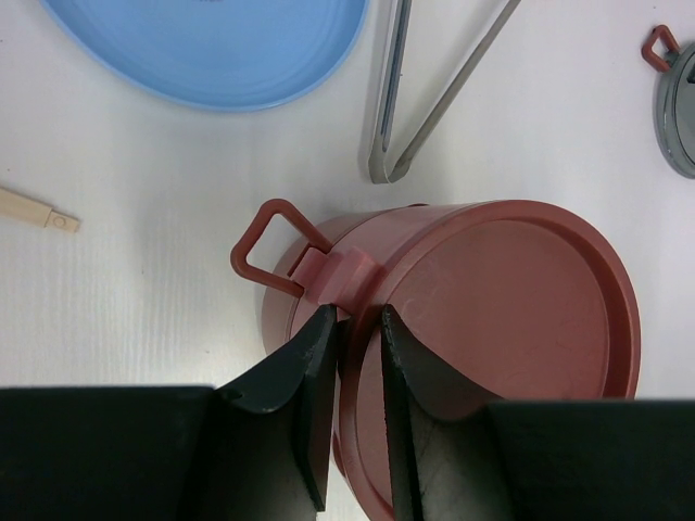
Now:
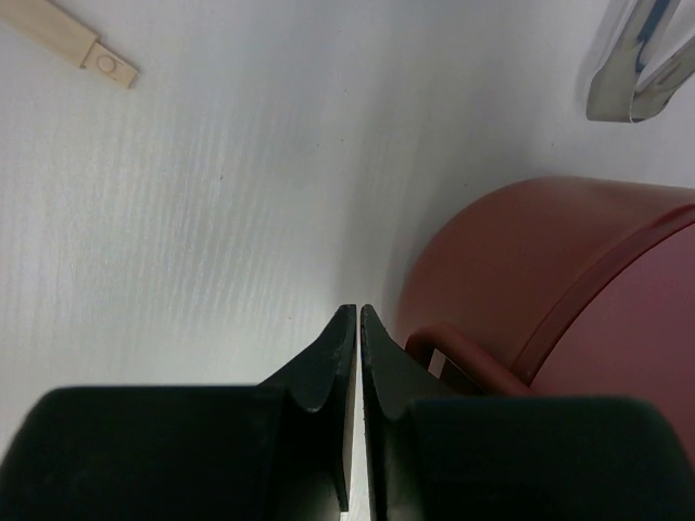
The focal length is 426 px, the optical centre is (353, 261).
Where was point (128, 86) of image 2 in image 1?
[74, 231]
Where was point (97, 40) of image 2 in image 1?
[52, 210]
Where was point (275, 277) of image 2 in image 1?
[191, 326]
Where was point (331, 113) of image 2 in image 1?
[204, 218]
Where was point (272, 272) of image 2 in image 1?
[188, 324]
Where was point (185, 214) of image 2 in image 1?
[123, 299]
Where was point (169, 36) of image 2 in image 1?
[95, 197]
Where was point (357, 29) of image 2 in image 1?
[209, 168]
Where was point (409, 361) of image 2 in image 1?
on the gripper
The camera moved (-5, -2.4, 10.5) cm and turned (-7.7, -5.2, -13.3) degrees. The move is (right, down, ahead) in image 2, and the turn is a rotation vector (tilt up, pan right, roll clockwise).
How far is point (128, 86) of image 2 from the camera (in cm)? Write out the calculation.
Match in image 1: (74, 231)
Lens distortion: small
Corrected for the turn = (74, 231) rotated by (7.7, 5.2, 13.3) degrees = (139, 118)
Parallax in y = 118 - 86 = 32 px
Pixels from centre = 118 - 261 = -143 px
Depth = (focal length * move down - pixels from centre * move ahead) / parallax = (426 * (-2.4) - (-143) * 10.5) / 32 = (-1022.4 - (-1501.5)) / 32 = 479.1 / 32 = 15.0 cm
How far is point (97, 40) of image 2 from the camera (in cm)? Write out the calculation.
Match in image 1: (52, 210)
Lens distortion: small
Corrected for the turn = (52, 210) rotated by (7.7, 5.2, 13.3) degrees = (123, 93)
Parallax in y = 93 - 40 = 53 px
Pixels from centre = 93 - 261 = -168 px
Depth = (focal length * move down - pixels from centre * move ahead) / parallax = (426 * (-2.4) - (-168) * 10.5) / 53 = (-1022.4 - (-1764)) / 53 = 741.6 / 53 = 14.0 cm
